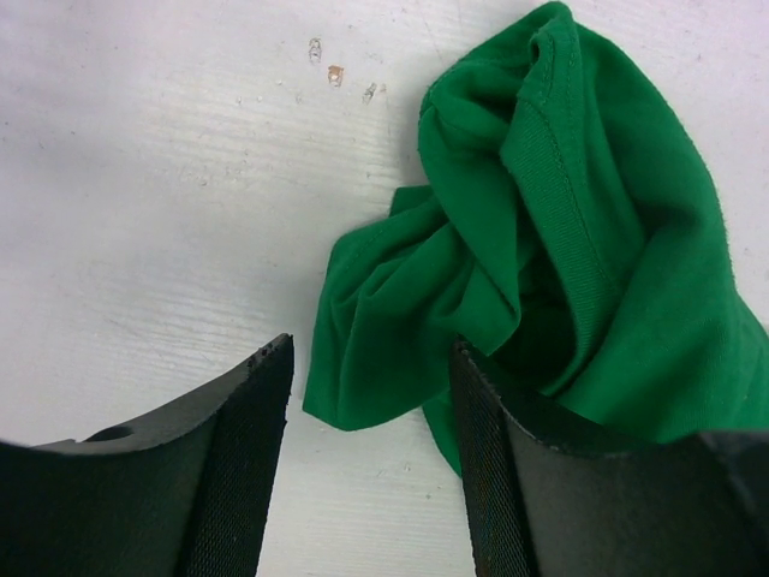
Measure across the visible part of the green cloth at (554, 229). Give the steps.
Actual span ~ 12.6 cm
Opposite edges: (329, 263), (719, 205)
Span in pixels = sqrt((719 - 329)**2 + (263 - 205)**2) = 394 px
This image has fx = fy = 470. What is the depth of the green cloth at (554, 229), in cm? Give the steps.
Depth = focal length * actual span / span in pixels = 470 * 12.6 / 394 = 15.0 cm
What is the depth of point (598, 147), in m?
0.151
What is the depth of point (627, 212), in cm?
14.8
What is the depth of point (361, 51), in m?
0.169
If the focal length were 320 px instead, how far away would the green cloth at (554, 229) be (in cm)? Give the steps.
Depth = focal length * actual span / span in pixels = 320 * 12.6 / 394 = 10.2 cm
